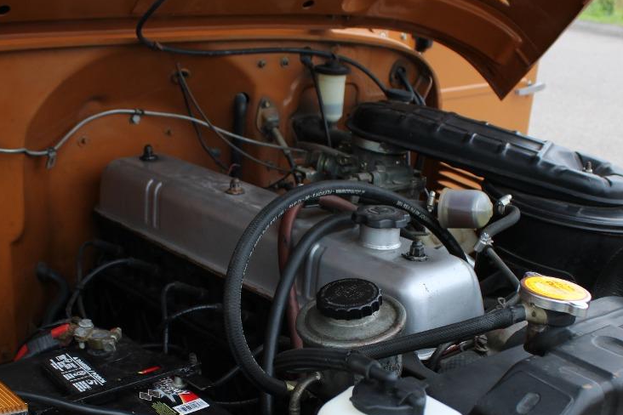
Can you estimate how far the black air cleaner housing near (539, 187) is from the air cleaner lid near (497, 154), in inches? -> about 2.8 inches
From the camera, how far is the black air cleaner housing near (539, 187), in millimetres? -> about 1762 millimetres
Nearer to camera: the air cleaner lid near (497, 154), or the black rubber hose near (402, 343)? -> the black rubber hose
